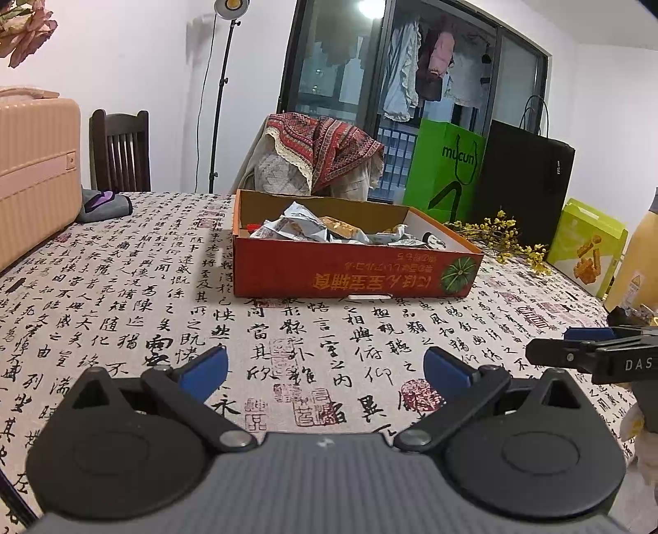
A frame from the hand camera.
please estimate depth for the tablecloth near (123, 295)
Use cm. 28.5
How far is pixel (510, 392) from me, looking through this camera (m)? 0.081
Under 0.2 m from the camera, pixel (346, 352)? no
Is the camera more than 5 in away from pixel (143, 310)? yes
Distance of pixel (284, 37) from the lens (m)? 1.551
